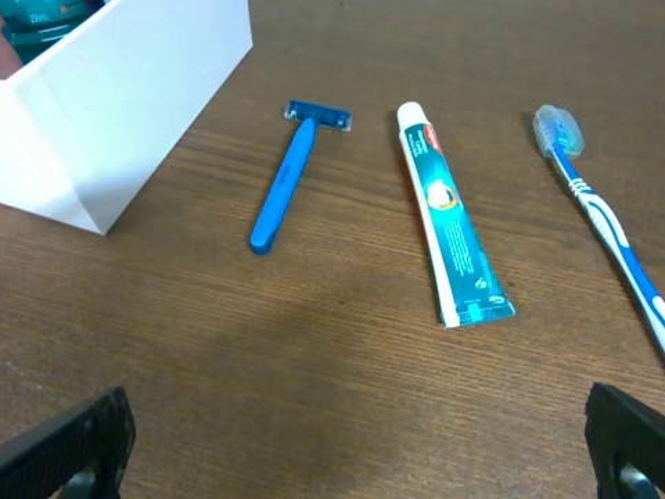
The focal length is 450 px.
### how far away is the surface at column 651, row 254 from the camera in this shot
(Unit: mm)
About 244 mm from the camera.

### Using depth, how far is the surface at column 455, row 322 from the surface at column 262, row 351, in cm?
Straight line: 9.1 cm.

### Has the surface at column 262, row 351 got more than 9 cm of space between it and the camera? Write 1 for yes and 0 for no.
1

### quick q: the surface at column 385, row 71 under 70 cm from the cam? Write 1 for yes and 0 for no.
1

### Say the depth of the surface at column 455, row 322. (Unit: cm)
Roughly 21.1 cm from the viewpoint.

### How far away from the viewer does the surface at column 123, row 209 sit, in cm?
That's 25.0 cm.

